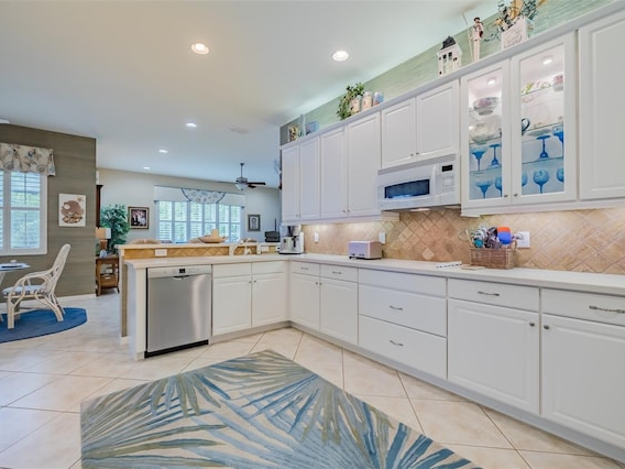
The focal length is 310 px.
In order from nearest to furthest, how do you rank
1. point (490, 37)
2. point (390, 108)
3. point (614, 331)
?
point (614, 331), point (490, 37), point (390, 108)

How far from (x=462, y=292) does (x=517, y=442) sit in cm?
89

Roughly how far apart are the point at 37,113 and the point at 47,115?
125mm

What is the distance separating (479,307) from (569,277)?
0.52 metres

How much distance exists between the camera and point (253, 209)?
1129 cm

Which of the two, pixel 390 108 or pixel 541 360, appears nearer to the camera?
pixel 541 360

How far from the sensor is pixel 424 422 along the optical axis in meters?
2.03

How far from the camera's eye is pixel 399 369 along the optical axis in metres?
2.73

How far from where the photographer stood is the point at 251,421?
6.54 ft

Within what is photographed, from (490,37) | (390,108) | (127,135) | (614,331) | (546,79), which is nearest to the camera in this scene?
(614,331)

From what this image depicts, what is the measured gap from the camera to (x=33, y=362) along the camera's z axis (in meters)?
2.87

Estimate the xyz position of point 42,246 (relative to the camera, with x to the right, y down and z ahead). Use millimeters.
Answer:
(-4771, 203, 5324)

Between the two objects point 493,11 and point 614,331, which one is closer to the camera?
point 614,331

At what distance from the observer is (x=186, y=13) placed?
253 cm

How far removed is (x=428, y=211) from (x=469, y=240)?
21.1 inches

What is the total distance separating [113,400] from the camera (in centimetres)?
221

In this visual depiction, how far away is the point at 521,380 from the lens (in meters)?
1.96

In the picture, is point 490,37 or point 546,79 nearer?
point 546,79

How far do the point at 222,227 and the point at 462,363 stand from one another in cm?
930

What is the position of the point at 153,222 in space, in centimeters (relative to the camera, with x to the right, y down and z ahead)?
(-466, -34, 895)

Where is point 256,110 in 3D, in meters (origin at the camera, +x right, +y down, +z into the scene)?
(-0.83, -1.82, 4.56)

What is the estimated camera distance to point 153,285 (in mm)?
2968

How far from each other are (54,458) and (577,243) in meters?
3.44
